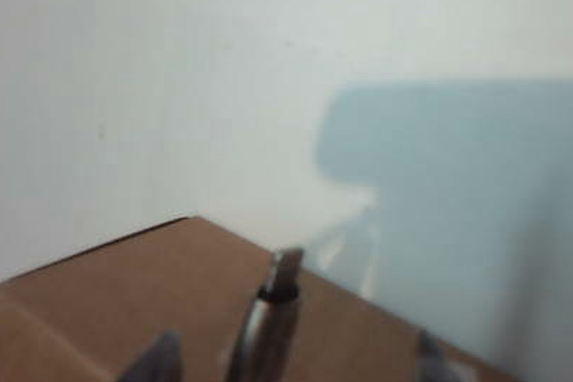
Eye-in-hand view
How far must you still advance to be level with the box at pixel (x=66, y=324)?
0.028 metres in the pointing direction.
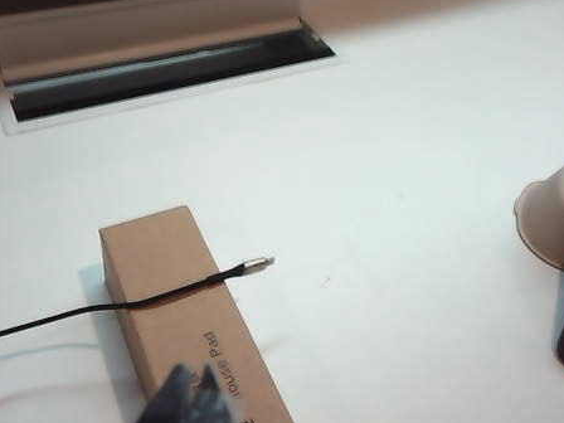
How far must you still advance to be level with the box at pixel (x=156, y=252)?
0.246 metres in the pointing direction.
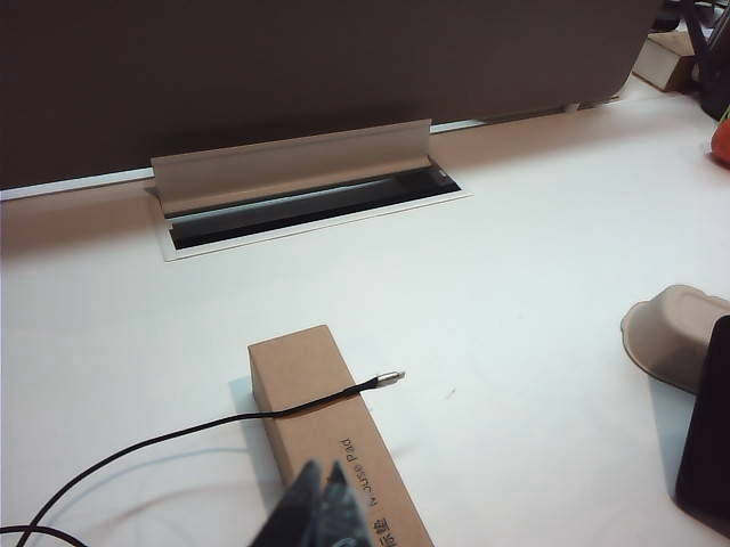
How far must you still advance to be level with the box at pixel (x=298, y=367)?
0.246 metres in the pointing direction.
